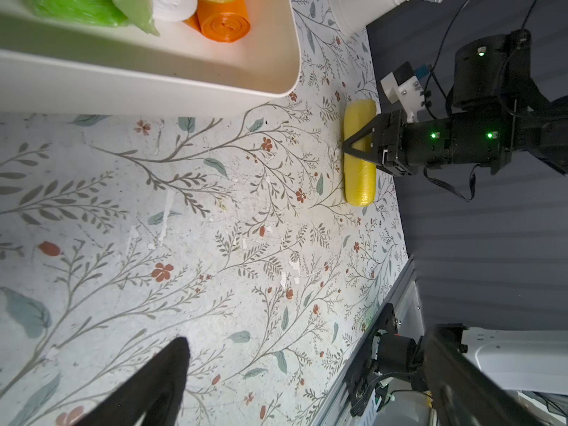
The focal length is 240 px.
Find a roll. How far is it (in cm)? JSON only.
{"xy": [219, 20], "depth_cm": 20.5}
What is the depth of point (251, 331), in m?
0.235
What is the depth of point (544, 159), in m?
0.249
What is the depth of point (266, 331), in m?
0.249
